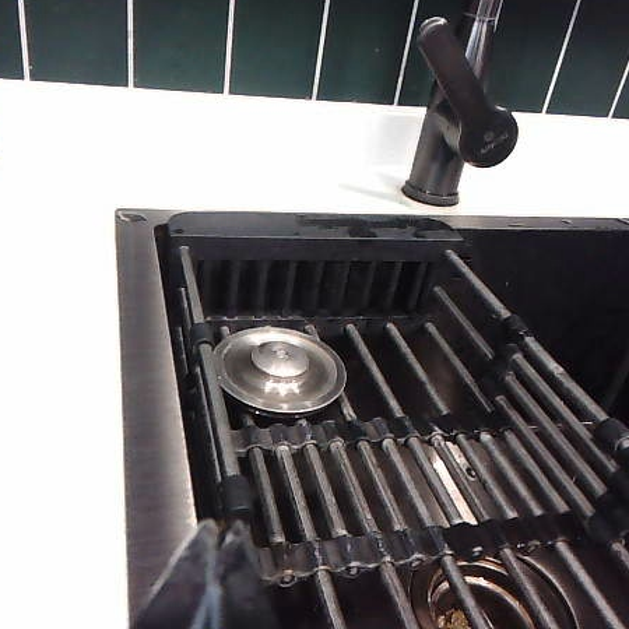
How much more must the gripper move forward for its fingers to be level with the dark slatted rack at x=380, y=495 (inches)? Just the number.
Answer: 7.0
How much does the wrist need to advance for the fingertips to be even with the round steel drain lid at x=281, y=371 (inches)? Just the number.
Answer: 9.9
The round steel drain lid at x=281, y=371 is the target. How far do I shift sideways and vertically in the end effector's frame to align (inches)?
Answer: 0.2 right / 5.9 down
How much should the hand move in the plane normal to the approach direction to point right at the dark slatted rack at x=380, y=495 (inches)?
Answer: 2.3 right / 7.0 down
